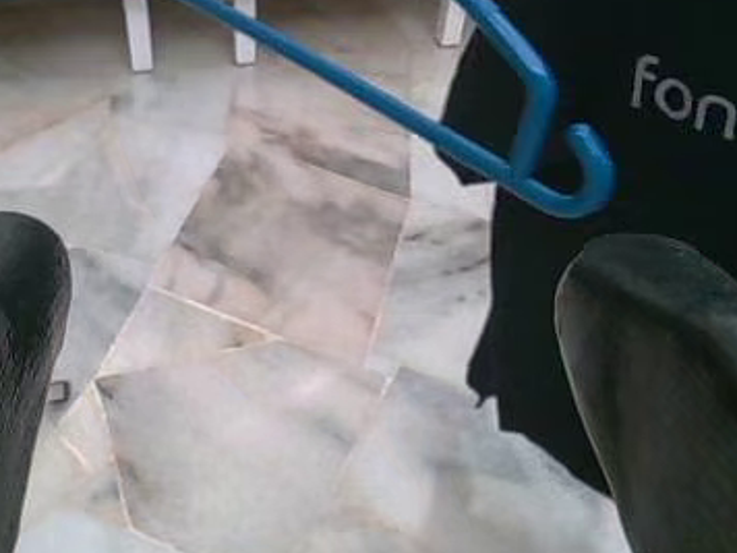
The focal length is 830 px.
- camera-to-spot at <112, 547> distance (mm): 847
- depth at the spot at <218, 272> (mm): 1137
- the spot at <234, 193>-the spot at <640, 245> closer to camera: spot at <640, 245>
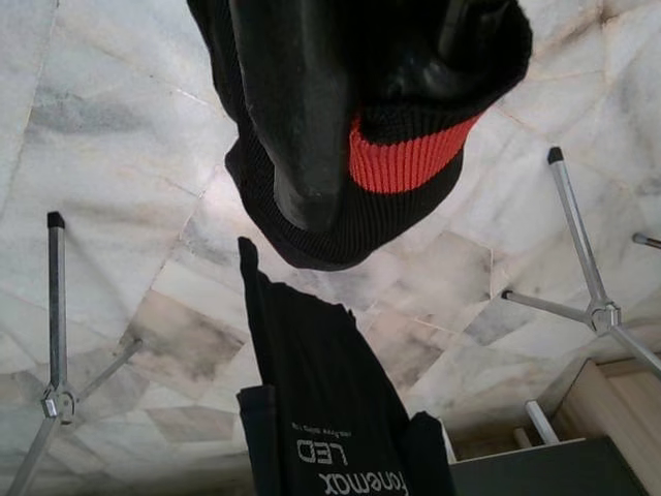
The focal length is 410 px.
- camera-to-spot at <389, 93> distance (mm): 81
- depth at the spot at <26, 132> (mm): 746
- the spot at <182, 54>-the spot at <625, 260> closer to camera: spot at <182, 54>
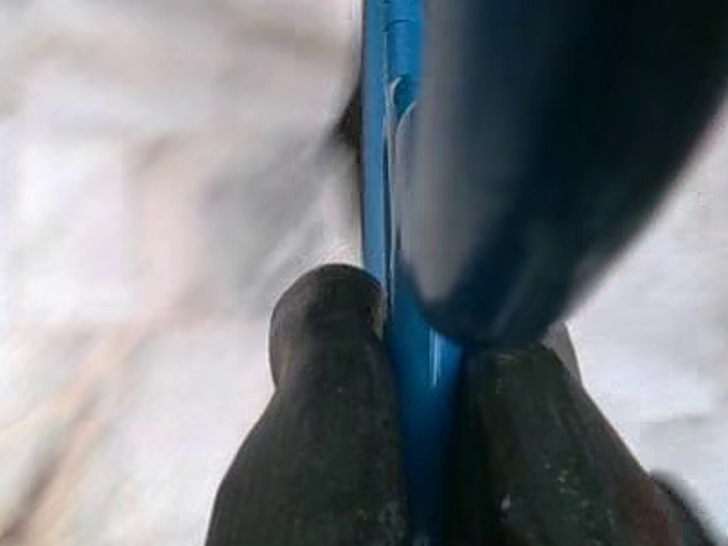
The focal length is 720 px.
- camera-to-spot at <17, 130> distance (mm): 903
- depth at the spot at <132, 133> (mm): 906
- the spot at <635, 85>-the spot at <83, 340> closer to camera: spot at <635, 85>
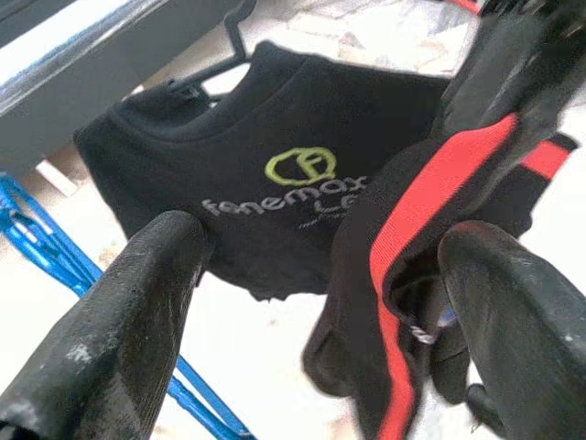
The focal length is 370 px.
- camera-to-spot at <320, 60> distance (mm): 235
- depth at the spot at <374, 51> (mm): 1294
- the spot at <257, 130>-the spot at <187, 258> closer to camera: spot at <187, 258>
